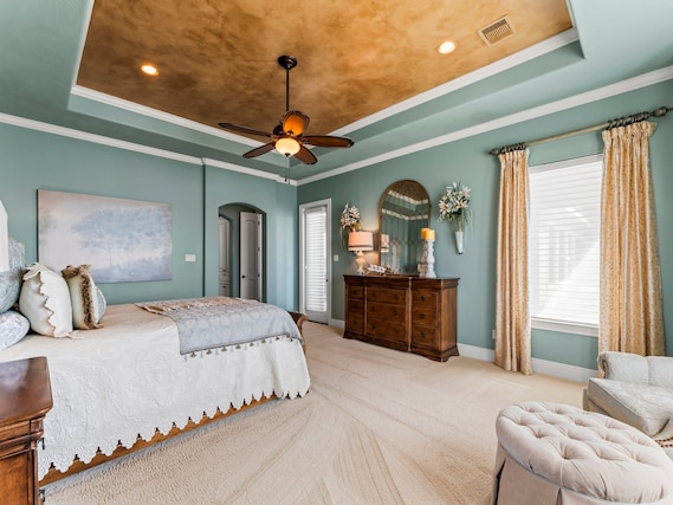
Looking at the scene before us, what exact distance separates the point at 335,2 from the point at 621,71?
8.56ft

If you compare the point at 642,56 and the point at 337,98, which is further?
the point at 337,98

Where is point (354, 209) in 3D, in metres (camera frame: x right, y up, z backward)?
(0.31, 0.72, -5.62)

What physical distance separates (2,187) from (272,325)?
368 centimetres

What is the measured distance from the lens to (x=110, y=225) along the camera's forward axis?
14.8 feet

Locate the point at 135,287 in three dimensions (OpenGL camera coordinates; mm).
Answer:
(-2847, -503, -4747)

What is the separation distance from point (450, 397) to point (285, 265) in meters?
4.42

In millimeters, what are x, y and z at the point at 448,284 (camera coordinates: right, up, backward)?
(1429, -404, -4184)

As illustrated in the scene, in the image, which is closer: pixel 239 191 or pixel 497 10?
pixel 497 10

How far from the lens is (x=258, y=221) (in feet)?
23.1

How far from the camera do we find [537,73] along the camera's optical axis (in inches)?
120

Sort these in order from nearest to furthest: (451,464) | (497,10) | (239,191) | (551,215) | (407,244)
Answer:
1. (451,464)
2. (497,10)
3. (551,215)
4. (407,244)
5. (239,191)

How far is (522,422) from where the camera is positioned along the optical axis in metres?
1.61

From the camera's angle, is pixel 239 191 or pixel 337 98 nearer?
pixel 337 98

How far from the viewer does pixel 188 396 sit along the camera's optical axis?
2419mm

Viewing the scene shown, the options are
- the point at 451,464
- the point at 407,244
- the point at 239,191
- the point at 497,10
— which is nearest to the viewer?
the point at 451,464

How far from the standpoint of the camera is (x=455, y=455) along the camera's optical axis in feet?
7.00

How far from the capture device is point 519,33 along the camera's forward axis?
2876 mm

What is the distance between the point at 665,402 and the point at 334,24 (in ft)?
11.1

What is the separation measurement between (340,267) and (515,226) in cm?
311

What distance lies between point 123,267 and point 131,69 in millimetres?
2555

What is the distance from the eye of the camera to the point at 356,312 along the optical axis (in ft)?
16.6

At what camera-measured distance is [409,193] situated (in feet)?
16.1
